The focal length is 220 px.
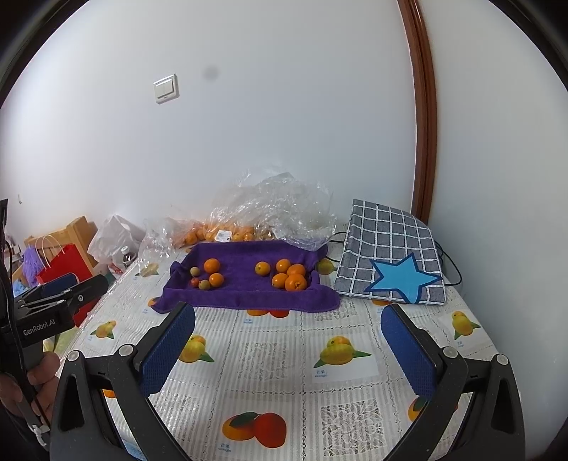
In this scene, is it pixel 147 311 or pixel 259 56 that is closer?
pixel 147 311

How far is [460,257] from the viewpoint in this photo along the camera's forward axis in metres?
0.466

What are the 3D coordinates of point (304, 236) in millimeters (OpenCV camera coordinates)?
(42, -13, 565)

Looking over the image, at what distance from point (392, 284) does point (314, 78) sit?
582 mm

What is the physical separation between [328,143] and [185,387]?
0.685 meters

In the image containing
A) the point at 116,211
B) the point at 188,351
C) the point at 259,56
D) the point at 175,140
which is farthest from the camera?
the point at 116,211

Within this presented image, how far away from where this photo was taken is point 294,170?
25.77 inches

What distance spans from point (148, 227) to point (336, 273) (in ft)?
2.000

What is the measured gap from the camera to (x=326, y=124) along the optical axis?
1.882ft

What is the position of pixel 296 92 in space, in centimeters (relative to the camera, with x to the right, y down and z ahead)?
(2.5, -43.1, 52.7)

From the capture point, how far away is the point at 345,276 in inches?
17.40

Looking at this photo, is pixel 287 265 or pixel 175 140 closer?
pixel 287 265

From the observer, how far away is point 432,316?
33.3cm

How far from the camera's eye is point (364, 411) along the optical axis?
211mm

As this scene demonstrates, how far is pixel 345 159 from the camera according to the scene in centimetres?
62.7

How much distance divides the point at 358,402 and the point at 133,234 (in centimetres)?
100.7

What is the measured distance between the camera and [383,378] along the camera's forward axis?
0.249 meters

